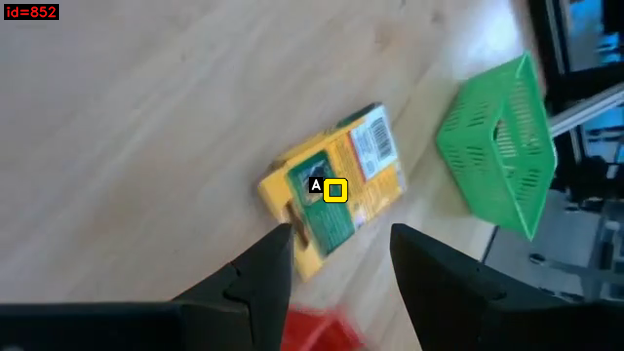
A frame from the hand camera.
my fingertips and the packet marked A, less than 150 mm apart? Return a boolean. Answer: True
